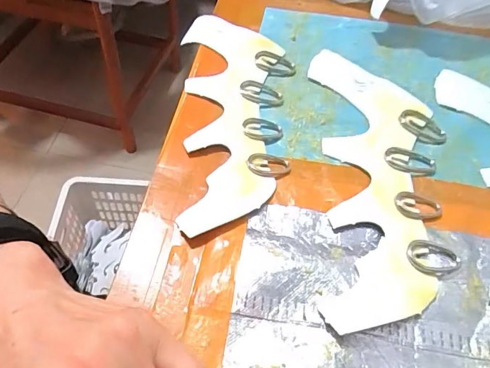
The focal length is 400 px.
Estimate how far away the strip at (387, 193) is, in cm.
26.4
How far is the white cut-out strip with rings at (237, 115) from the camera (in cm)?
30.1
